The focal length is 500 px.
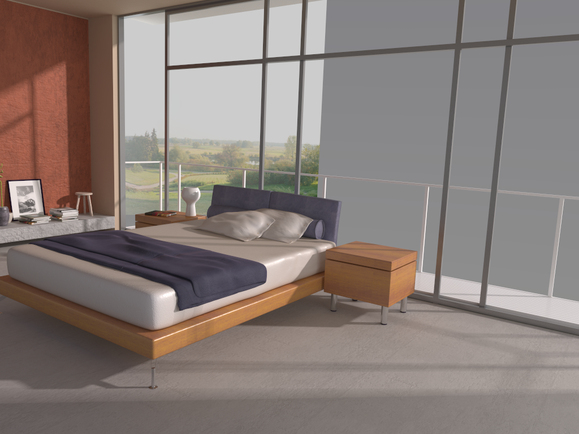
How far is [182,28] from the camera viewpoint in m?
23.2

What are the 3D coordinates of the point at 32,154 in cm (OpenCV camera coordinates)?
(-358, -87, 698)

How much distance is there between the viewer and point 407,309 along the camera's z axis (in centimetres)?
463

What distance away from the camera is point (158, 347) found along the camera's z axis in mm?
3001

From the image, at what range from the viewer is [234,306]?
3610 millimetres

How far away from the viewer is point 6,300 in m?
4.45

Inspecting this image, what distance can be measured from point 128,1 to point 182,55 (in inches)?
706

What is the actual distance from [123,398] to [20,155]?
5153 mm

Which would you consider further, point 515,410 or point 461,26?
point 461,26

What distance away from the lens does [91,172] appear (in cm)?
774

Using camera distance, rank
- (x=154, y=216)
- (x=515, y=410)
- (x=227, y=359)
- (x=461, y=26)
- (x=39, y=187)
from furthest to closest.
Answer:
(x=39, y=187) → (x=154, y=216) → (x=461, y=26) → (x=227, y=359) → (x=515, y=410)

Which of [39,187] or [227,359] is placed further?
[39,187]

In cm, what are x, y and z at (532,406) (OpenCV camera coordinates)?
(145, 113, 299)

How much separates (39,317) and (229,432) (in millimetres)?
2294

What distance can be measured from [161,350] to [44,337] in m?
1.22

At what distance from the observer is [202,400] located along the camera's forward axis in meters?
2.90

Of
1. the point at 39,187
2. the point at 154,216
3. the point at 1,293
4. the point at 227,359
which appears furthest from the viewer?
the point at 39,187

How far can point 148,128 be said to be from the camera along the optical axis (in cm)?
2352

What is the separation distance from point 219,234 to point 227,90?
2041 centimetres

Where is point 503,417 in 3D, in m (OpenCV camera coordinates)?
(1.21, 1.14, 2.85)

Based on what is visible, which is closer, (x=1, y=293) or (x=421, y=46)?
(x=1, y=293)

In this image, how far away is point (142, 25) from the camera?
22755 mm

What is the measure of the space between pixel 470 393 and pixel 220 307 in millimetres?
1732
